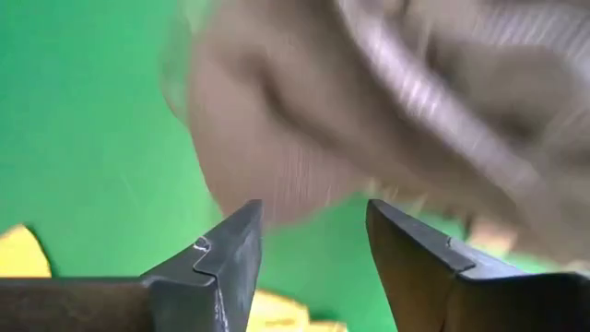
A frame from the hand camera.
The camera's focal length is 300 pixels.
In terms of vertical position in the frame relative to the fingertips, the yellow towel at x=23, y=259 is further down.
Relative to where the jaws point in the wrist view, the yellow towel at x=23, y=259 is 4 inches down.
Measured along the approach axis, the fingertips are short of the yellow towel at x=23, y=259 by 4 inches.
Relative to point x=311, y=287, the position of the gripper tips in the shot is higher.
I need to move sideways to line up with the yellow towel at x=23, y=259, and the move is 9 inches left.
